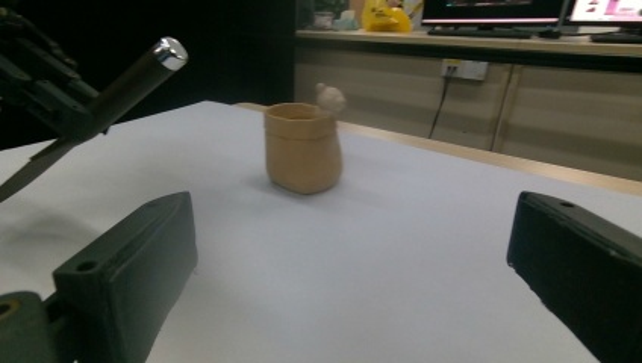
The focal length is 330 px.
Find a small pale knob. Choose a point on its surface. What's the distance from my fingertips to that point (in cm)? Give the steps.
Where the fingertips would meet: at (346, 200), depth: about 11.2 cm
Small pale knob: at (330, 94), depth: about 31.9 cm
Forward = object depth - fingertip depth = 31.9 - 11.2 = 20.7 cm
Right of the fingertips: about 0.1 cm
Down from the fingertips: about -9.0 cm
Total distance = sqrt(forward^2 + right^2 + down^2) = sqrt(20.7^2 + 0.1^2 + (-9.0)^2) = 22.6 cm
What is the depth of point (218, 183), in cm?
36.1
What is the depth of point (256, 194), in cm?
34.1
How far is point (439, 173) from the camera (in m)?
0.384
